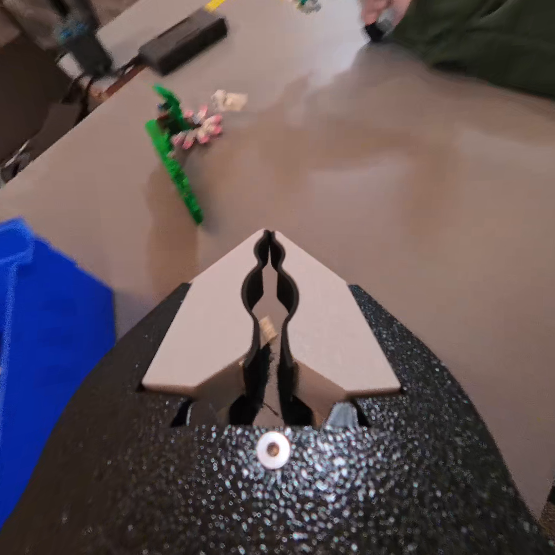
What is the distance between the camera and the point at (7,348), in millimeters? 134
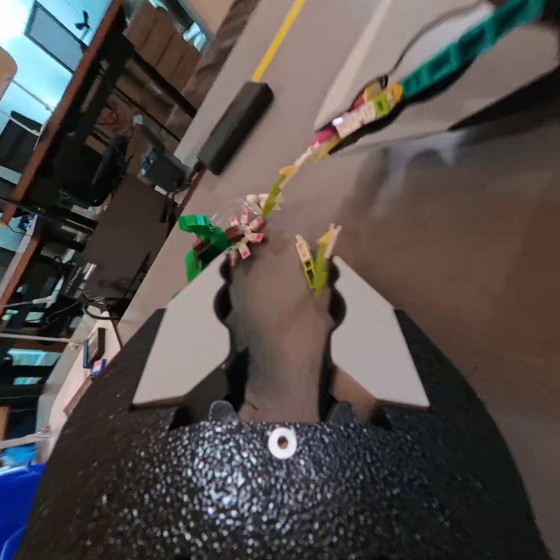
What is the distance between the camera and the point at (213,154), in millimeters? 315
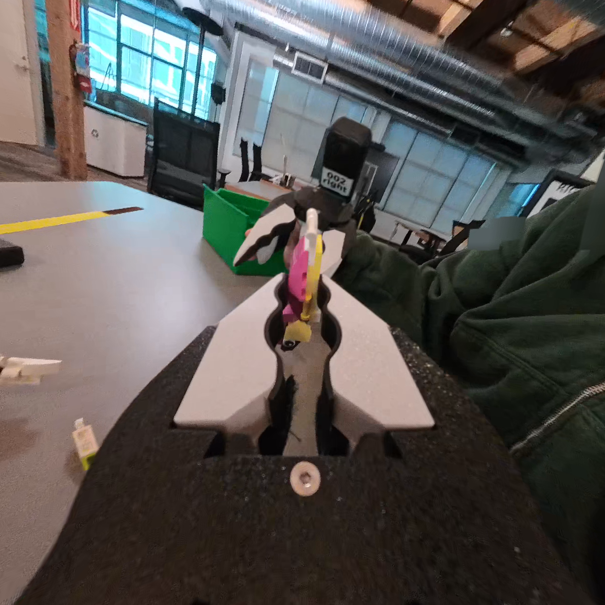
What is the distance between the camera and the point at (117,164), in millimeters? 3614
